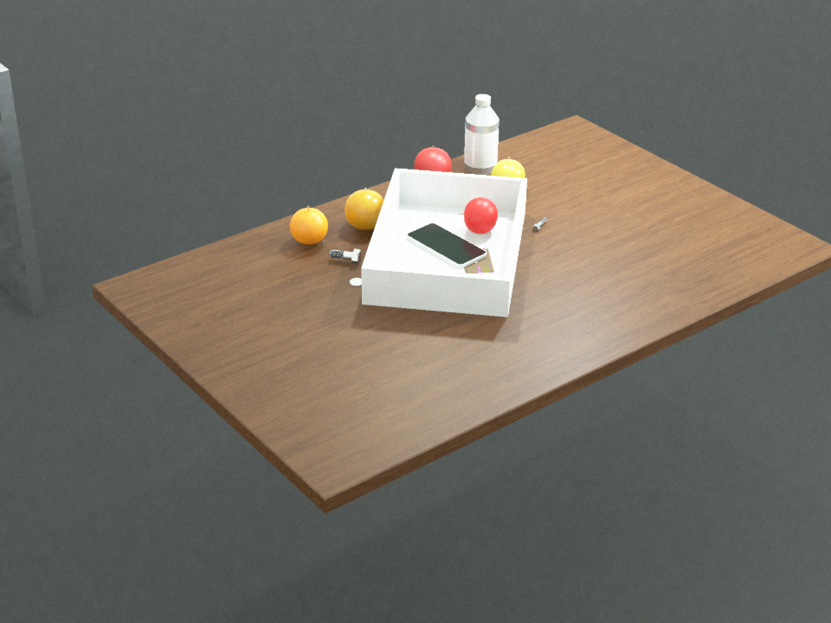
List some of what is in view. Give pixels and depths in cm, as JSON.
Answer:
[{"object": "bolt", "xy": [347, 255], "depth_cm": 266.4}]

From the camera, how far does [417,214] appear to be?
2825mm

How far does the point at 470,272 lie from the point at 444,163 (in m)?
0.346

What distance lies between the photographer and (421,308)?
254.4 cm

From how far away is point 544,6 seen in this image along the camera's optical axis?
6.054 meters

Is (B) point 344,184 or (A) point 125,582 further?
(B) point 344,184

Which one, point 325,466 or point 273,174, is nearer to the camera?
point 325,466

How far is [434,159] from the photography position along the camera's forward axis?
2892 millimetres

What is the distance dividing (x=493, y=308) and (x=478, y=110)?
561 millimetres

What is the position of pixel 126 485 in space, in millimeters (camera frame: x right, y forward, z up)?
(-690, 3440, -417)

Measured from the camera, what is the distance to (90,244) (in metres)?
4.380

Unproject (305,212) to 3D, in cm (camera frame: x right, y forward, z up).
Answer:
(-20.5, 269.9, 18.6)

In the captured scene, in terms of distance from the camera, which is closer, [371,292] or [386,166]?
[371,292]

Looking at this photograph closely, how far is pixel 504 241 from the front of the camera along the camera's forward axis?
8.987ft

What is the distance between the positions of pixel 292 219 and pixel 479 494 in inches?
40.09

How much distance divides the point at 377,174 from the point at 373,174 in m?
0.014

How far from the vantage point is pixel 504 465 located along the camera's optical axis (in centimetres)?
351.8

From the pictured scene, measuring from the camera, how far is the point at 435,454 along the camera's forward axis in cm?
223.3
